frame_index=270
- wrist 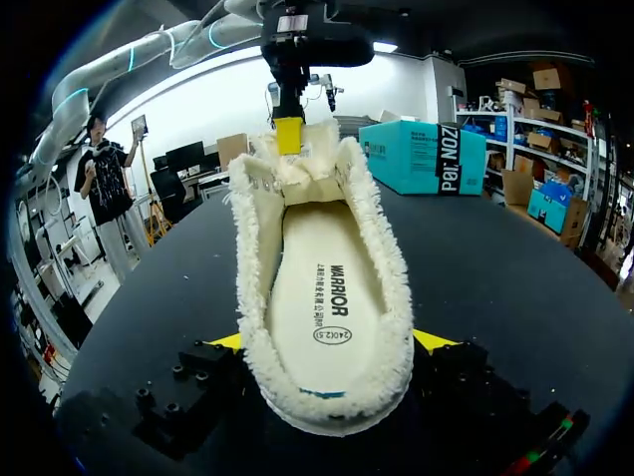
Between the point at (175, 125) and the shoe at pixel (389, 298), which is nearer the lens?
Pretty sure it's the shoe at pixel (389, 298).
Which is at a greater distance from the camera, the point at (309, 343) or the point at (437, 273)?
The more distant is the point at (437, 273).
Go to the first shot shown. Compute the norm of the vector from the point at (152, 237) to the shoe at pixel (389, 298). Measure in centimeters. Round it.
About 337 centimetres.
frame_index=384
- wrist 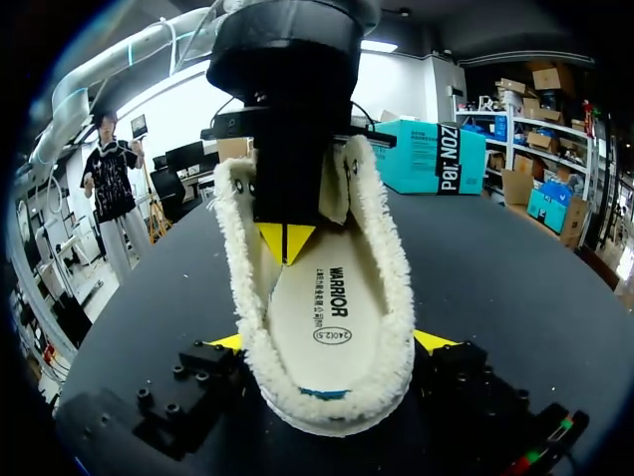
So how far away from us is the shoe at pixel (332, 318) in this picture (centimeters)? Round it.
The depth is 9 centimetres.
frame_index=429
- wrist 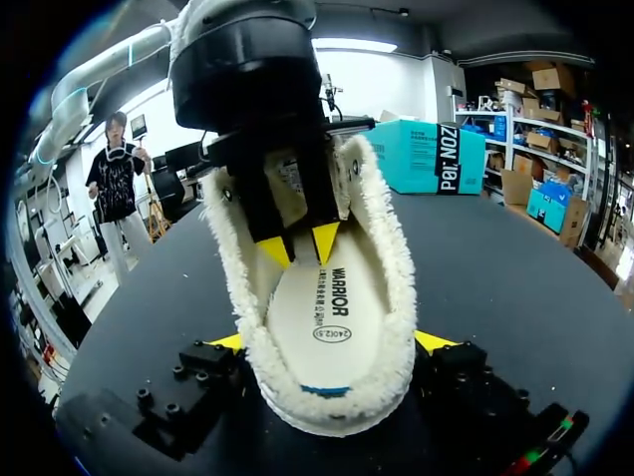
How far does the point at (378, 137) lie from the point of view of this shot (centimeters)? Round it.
I'd say 44 centimetres.
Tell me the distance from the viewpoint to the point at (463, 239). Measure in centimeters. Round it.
Its depth is about 20 centimetres.
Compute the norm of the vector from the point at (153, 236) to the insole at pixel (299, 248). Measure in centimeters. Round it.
Around 329 centimetres.
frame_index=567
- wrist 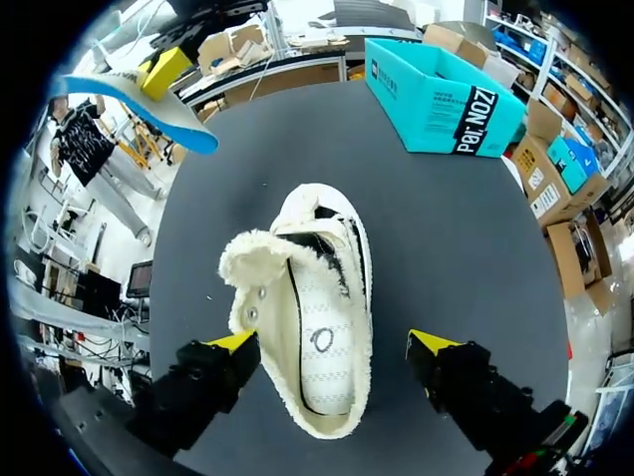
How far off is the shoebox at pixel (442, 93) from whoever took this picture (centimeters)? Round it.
Around 19 centimetres.
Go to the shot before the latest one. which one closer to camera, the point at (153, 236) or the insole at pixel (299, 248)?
The insole at pixel (299, 248) sits closer.
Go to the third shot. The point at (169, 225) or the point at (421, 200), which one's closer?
It's the point at (421, 200).
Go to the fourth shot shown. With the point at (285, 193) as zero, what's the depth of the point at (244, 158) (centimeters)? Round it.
The point at (244, 158) is farther by 6 centimetres.
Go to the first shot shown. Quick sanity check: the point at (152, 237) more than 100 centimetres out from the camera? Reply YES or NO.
YES
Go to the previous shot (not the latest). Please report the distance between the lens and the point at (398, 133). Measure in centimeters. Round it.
The camera is 33 centimetres from the point at (398, 133).
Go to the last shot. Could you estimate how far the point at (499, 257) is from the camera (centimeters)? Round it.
Approximately 20 centimetres.
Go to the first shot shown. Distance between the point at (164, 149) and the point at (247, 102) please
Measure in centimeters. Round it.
They're about 146 centimetres apart.
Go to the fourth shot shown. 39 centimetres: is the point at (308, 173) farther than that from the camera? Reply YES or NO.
NO
